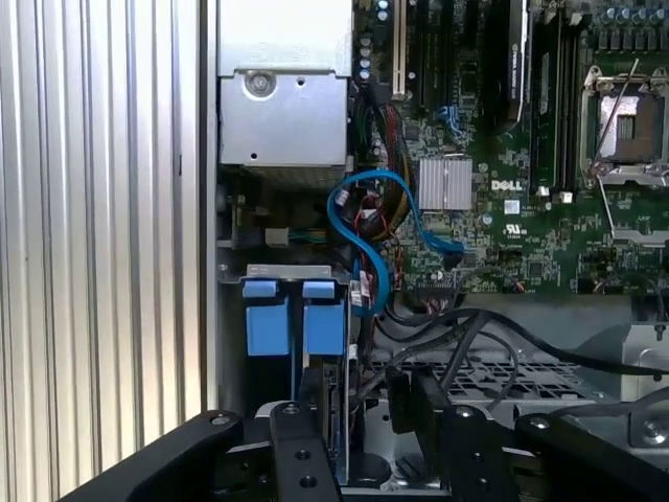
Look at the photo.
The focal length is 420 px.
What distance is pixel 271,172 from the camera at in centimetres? 22.7
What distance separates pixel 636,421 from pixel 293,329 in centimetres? 24.7
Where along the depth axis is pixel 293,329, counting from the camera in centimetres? 23.1
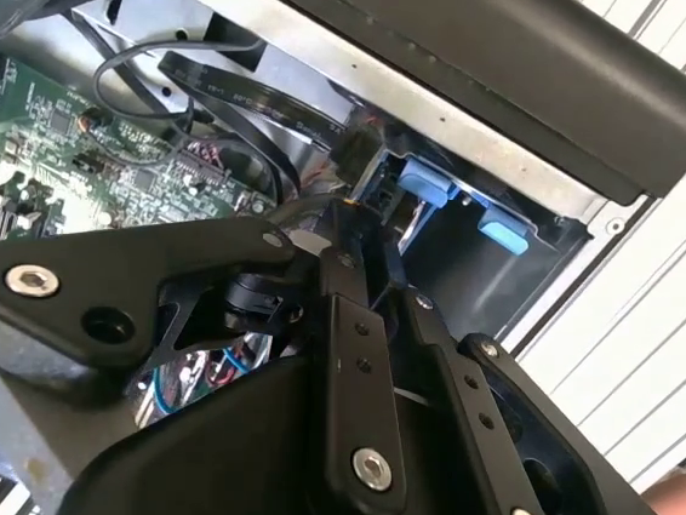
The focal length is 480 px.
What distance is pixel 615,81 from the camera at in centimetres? 12.8
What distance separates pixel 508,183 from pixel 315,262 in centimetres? 6.3
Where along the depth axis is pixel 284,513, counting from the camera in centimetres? 6.2
